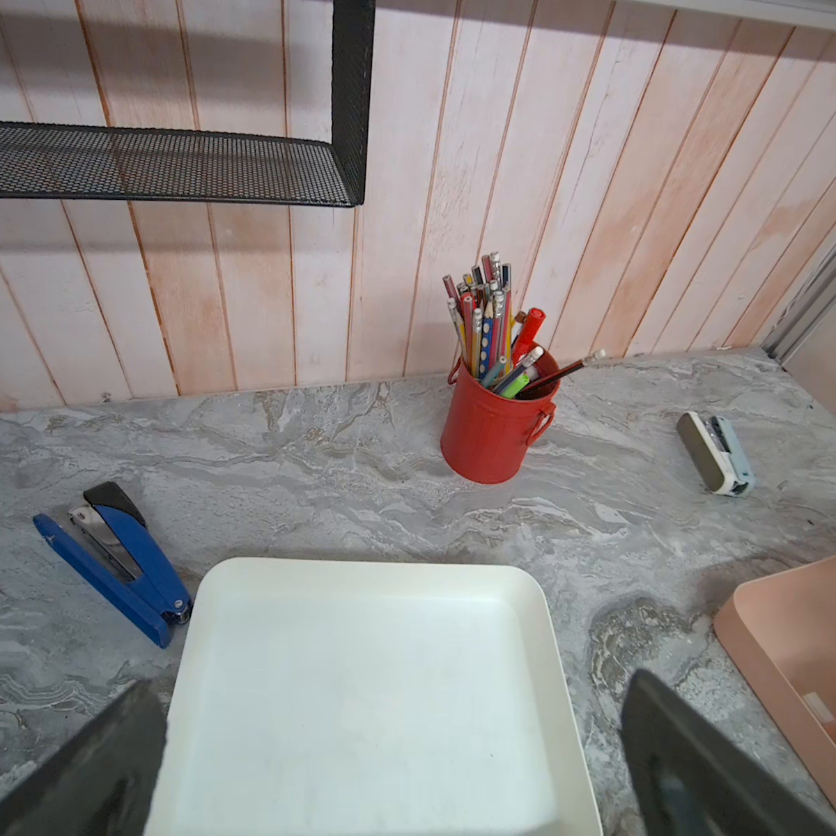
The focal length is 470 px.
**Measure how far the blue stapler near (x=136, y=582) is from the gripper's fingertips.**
0.330 m.

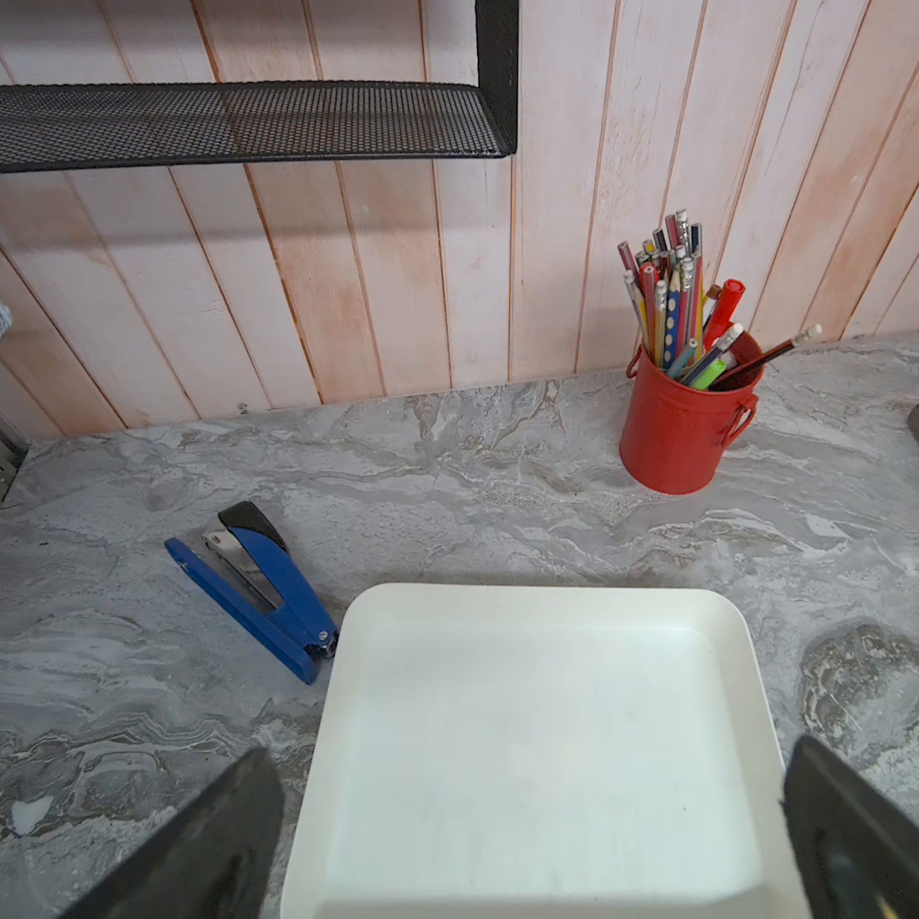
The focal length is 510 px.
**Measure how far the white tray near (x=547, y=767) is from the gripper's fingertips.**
0.254 m.

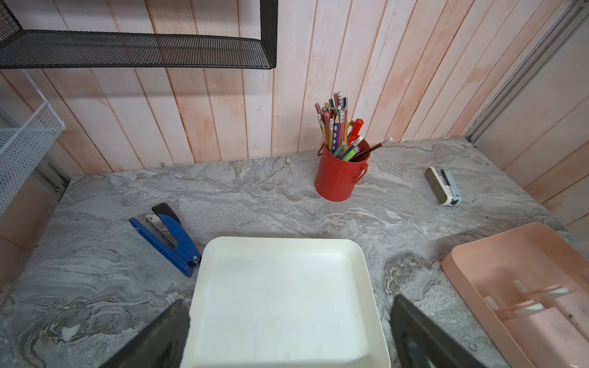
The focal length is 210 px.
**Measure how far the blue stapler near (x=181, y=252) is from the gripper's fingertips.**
0.306 m.

